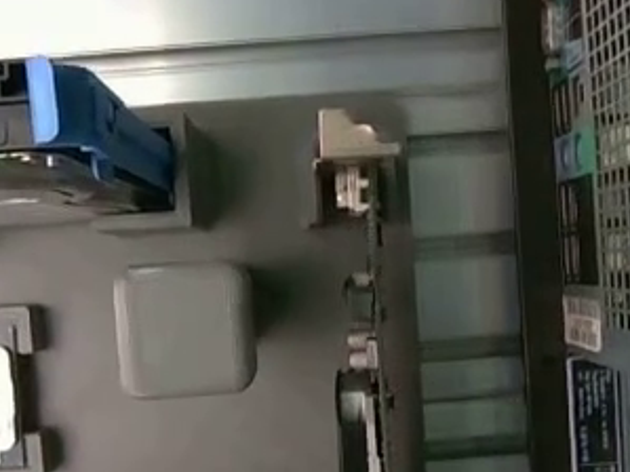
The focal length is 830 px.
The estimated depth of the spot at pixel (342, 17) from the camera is 33 cm.
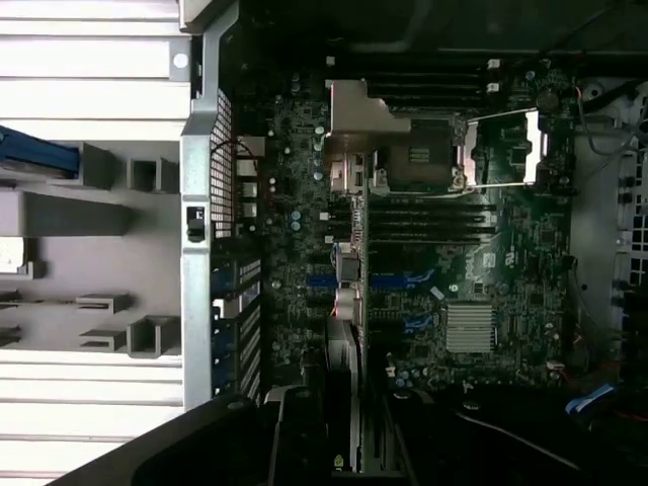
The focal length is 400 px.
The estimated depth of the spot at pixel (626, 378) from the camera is 32 cm.
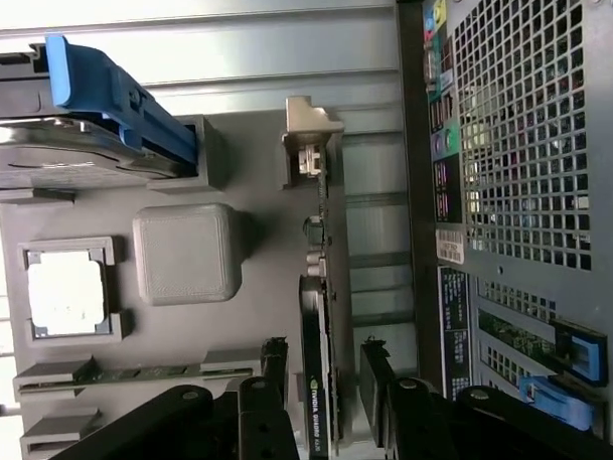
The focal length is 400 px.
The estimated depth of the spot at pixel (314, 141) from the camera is 16 cm.
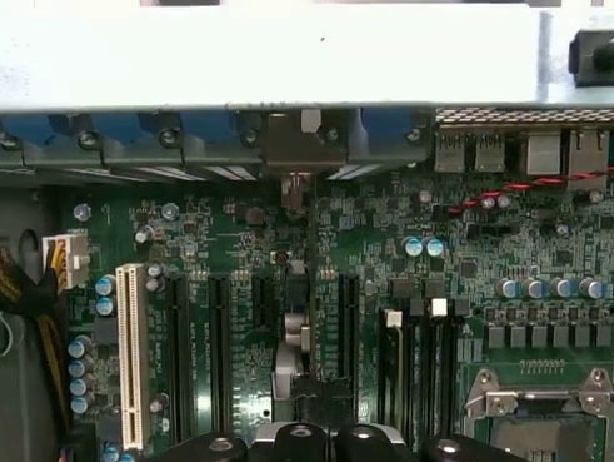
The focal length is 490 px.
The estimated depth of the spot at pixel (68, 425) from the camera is 23 cm.
